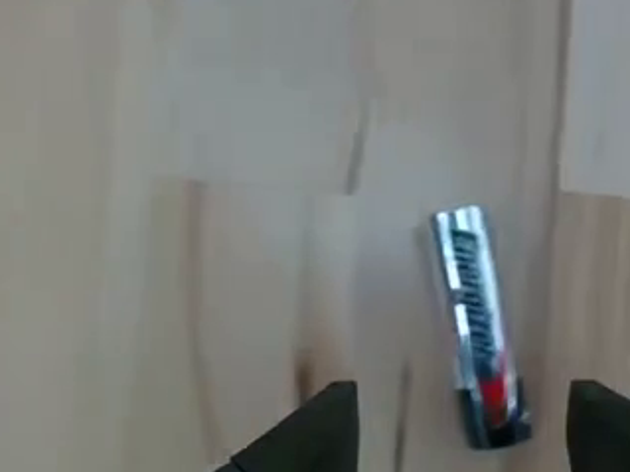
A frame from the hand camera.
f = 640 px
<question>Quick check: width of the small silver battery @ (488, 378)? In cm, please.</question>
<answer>1.1 cm.</answer>
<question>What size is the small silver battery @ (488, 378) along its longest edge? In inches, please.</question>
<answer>2.0 in.</answer>
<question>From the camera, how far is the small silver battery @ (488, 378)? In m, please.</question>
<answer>0.134 m.</answer>
